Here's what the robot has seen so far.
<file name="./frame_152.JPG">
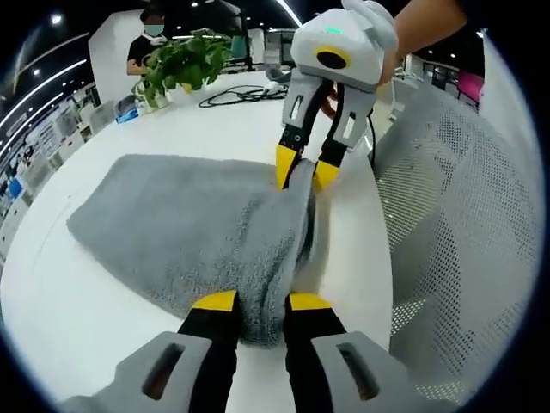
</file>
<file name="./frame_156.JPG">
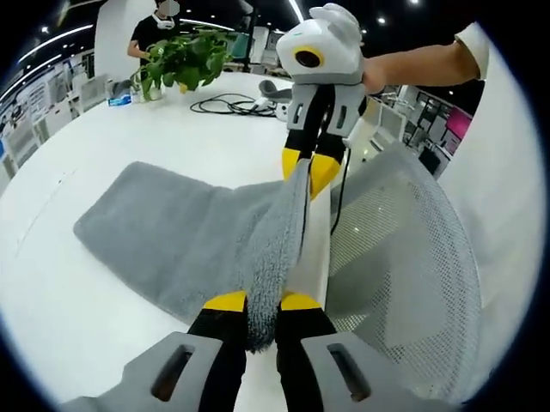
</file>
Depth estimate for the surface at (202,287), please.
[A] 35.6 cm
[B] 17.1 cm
[B]
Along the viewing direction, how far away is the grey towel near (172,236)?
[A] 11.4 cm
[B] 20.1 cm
[B]
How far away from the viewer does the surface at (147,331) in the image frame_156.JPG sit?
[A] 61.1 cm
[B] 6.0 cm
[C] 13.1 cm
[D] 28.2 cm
[C]
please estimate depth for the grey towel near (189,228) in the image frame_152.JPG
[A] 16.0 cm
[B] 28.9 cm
[A]
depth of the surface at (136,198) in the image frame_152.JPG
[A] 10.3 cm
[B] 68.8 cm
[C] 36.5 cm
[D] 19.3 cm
[D]
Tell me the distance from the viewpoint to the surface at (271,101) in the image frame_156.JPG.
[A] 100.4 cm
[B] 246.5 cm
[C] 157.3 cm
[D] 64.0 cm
[D]
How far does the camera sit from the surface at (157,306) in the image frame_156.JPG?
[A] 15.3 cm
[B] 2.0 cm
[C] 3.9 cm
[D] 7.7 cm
[A]
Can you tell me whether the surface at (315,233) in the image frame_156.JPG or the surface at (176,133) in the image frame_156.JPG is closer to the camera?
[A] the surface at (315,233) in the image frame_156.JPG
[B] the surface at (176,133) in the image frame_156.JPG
[A]
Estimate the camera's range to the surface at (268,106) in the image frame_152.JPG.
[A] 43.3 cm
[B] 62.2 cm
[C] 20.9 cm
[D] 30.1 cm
[A]
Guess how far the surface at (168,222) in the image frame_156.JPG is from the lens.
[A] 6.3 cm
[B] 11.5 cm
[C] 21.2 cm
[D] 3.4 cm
[C]
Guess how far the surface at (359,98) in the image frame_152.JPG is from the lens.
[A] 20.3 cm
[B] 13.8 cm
[B]
